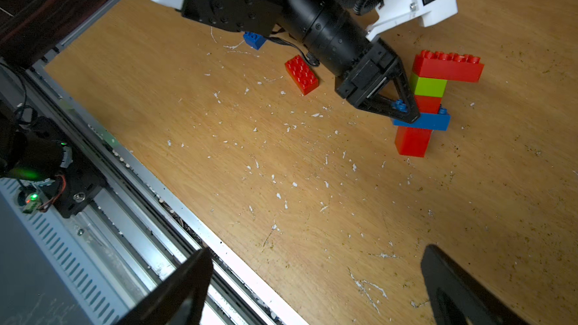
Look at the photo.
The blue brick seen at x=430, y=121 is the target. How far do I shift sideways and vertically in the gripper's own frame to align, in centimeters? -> right 14.6 cm, down 2.2 cm
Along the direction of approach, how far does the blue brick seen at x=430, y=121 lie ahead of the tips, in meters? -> 0.191 m
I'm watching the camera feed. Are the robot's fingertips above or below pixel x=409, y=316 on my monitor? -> above
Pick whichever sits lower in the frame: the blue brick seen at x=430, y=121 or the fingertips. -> the fingertips
